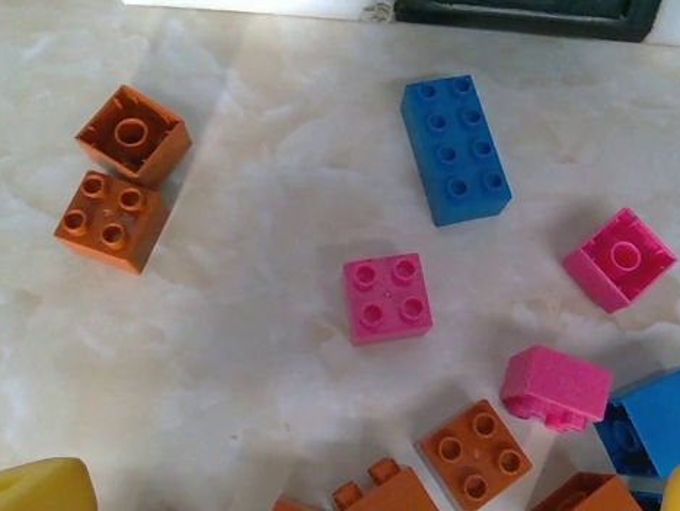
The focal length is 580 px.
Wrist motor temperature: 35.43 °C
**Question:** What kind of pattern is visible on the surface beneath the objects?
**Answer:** The surface has a cloudy, marble-like pattern.

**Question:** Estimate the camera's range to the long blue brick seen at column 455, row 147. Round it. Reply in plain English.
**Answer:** Along the camera's viewing axis, the long blue brick seen at column 455, row 147 is 25 centimeters out.

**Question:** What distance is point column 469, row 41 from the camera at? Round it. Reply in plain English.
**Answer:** The estimated depth of point column 469, row 41 from the camera is 29 centimeters.

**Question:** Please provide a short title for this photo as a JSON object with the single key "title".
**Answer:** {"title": "Colourful Toy Bricks Scattered on a Pale Surface"}

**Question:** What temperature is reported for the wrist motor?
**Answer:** The reported wrist motor temperature is 35.43 °C.

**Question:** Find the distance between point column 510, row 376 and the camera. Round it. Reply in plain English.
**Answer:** Point column 510, row 376 has a depth from the camera of 23 centimeters.

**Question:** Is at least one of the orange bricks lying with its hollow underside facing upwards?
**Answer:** Yes, at least one orange brick is lying with its hollow underside facing upwards.

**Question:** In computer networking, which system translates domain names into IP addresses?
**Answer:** The Domain Name System (DNS)

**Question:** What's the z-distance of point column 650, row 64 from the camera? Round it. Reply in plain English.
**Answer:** Point column 650, row 64 is at a depth of 29 centimeters.

